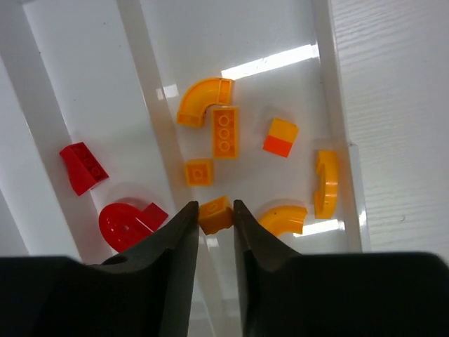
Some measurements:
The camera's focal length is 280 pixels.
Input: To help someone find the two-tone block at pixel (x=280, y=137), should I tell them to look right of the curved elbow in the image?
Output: yes
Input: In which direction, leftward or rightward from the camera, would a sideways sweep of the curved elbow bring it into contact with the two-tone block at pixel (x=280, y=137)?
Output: rightward
